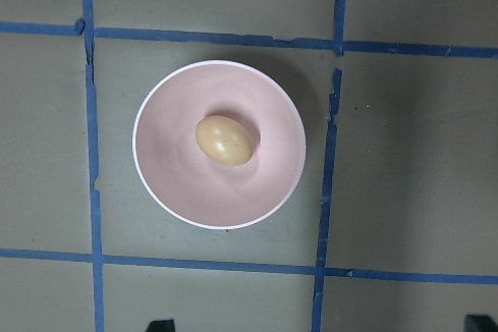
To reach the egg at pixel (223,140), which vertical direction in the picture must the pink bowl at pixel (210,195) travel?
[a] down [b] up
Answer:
b
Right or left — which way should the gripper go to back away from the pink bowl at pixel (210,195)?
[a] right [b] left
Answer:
a
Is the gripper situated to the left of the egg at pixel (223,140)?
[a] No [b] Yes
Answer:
a
